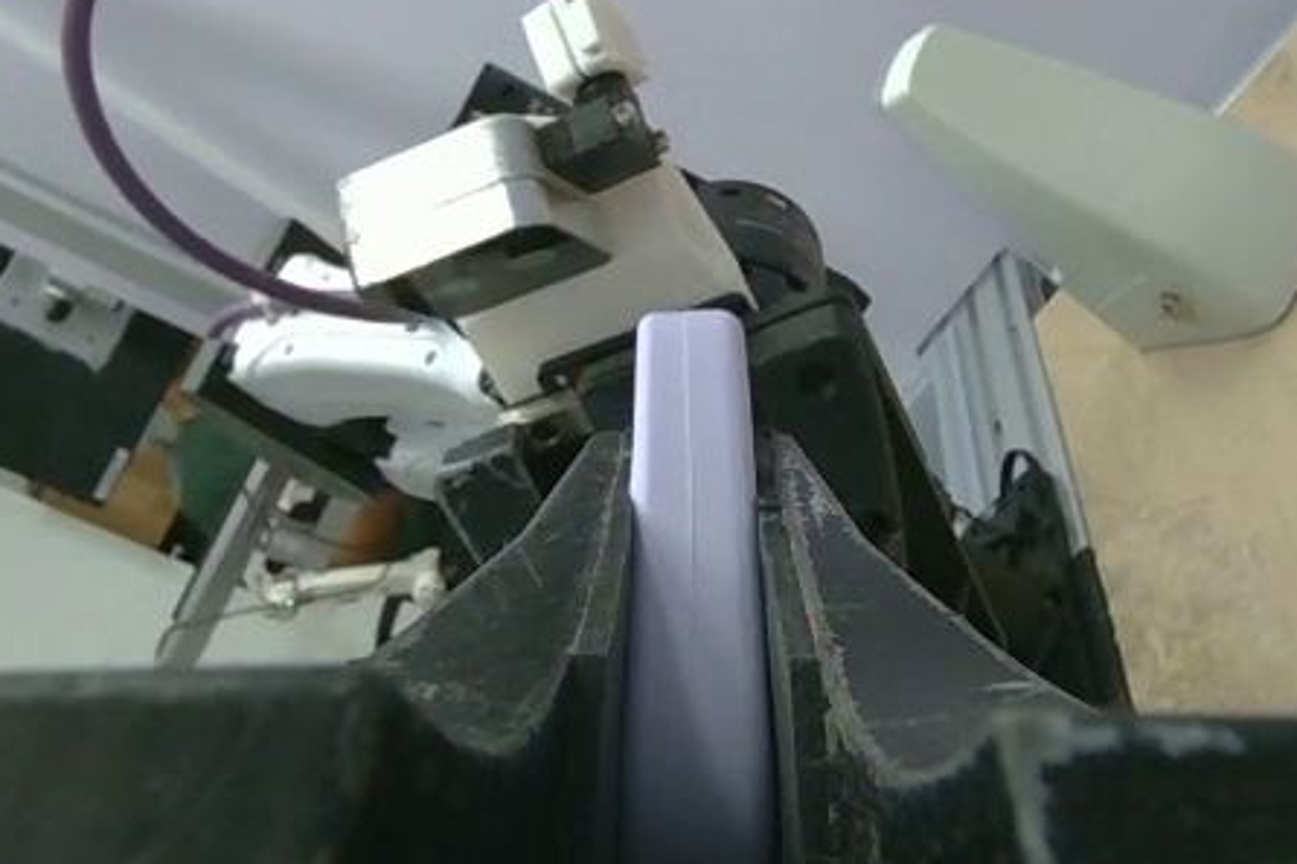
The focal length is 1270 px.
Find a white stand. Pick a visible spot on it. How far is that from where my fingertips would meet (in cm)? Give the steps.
Where the fingertips would meet: at (696, 526), depth ~ 14.8 cm
White stand: at (1138, 190), depth ~ 55.9 cm
Forward = object depth - fingertip depth = 55.9 - 14.8 = 41.1 cm
Right of the fingertips ~ 19.0 cm
Down from the fingertips ~ -7.6 cm
Straight-line distance = sqrt(forward**2 + right**2 + down**2) = sqrt(41.1**2 + 19.0**2 + (-7.6)**2) = 45.9 cm
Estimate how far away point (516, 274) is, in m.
0.258
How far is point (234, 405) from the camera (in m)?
0.544
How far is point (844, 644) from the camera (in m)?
0.084
